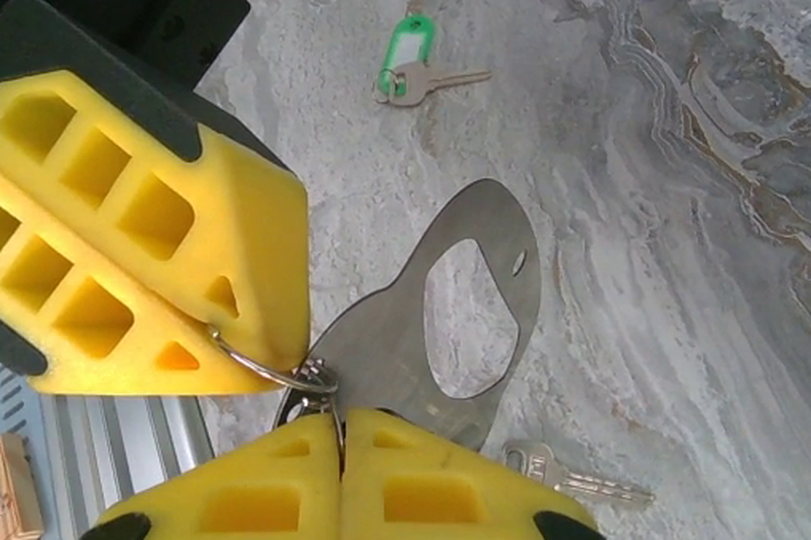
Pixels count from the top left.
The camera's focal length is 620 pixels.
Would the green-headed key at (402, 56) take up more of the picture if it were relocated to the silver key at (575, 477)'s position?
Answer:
yes
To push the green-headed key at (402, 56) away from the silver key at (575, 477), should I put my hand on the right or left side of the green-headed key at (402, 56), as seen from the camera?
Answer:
right
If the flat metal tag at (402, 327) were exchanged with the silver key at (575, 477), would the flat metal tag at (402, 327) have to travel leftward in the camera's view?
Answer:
no
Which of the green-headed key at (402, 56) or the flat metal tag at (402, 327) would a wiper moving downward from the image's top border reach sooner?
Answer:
the green-headed key
